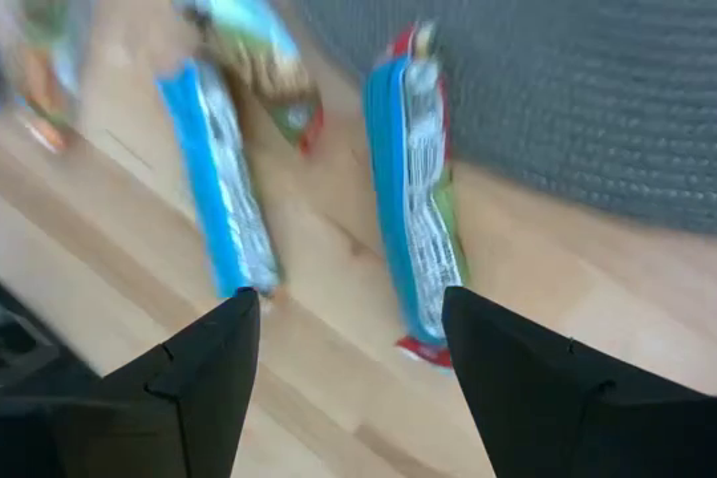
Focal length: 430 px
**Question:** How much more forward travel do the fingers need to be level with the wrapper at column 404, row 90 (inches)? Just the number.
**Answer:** 2.3

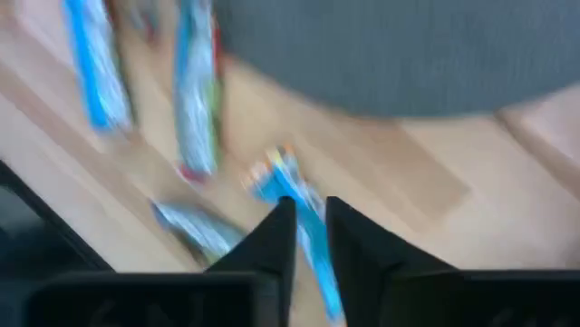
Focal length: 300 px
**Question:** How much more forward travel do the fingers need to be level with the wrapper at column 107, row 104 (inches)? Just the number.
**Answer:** 4.6

